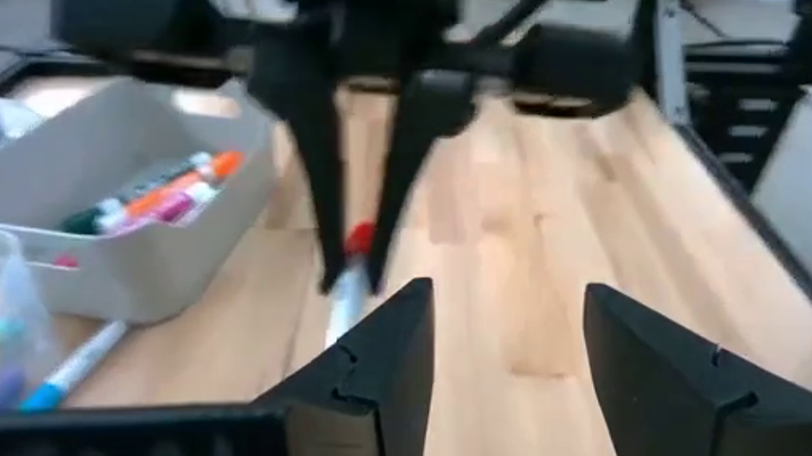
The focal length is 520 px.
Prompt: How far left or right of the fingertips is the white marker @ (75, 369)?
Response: The sideways correction needed to align the end effector with the white marker @ (75, 369) is 237 millimeters left.

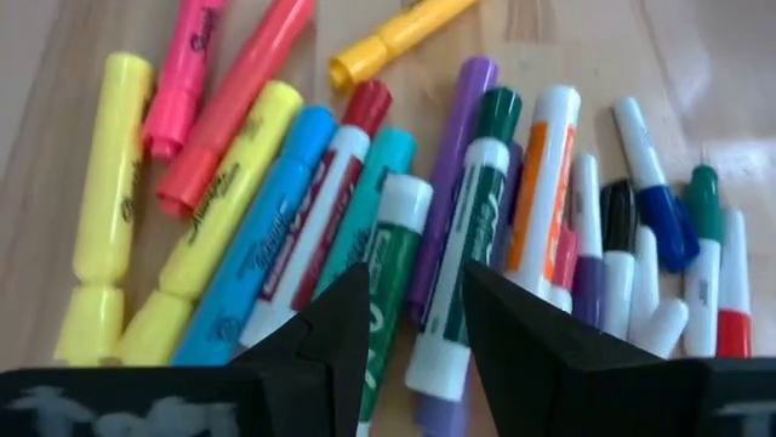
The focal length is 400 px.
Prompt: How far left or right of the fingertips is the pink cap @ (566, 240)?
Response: The sideways correction needed to align the end effector with the pink cap @ (566, 240) is 62 millimeters right.

